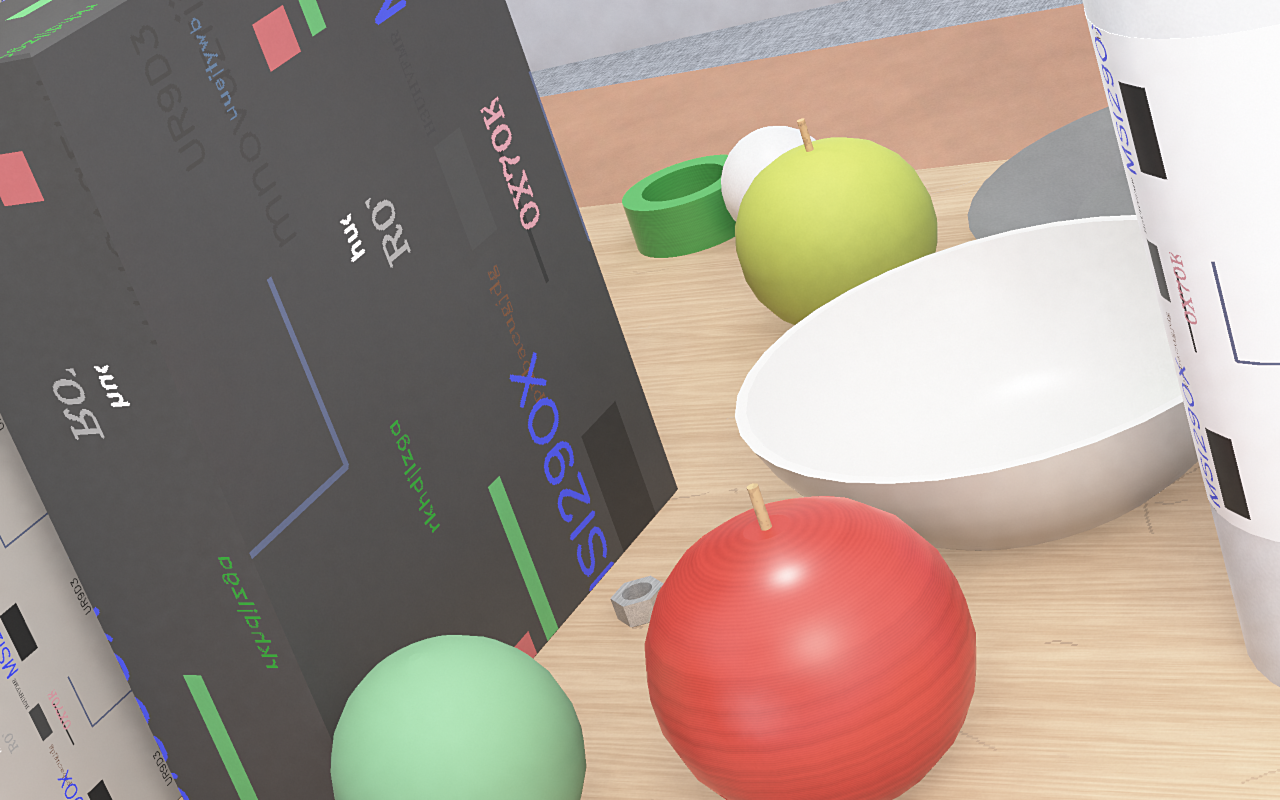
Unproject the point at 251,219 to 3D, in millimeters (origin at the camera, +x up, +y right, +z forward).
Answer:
(41, -88, 542)

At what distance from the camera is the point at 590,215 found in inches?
36.73

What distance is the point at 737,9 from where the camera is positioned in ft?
11.966

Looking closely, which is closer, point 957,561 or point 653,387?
point 957,561

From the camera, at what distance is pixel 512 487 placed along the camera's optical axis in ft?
2.035

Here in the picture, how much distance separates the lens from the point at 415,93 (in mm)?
595

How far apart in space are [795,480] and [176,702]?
15.9 cm

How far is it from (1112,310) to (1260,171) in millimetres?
212

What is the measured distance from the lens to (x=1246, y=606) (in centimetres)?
50.8

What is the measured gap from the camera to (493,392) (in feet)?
2.019

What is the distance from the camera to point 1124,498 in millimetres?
565

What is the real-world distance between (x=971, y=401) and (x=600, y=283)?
10.8cm

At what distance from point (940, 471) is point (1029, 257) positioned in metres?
0.071

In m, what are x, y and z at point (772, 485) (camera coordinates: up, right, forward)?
(-0.024, 0.037, 0.672)

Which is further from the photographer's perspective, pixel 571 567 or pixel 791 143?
pixel 791 143

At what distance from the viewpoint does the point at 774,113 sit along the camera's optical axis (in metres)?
0.976

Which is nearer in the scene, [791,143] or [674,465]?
[674,465]
